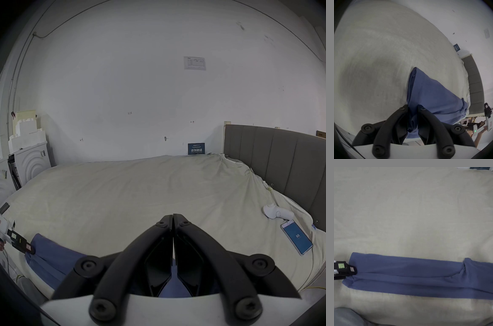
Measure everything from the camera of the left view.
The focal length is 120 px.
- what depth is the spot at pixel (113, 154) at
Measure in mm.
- 1236 mm
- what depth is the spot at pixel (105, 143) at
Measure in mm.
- 1203 mm
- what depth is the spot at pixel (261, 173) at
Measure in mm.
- 518 mm
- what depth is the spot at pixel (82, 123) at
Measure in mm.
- 1138 mm
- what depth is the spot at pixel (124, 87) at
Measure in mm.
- 1020 mm
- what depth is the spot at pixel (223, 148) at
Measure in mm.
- 1140 mm
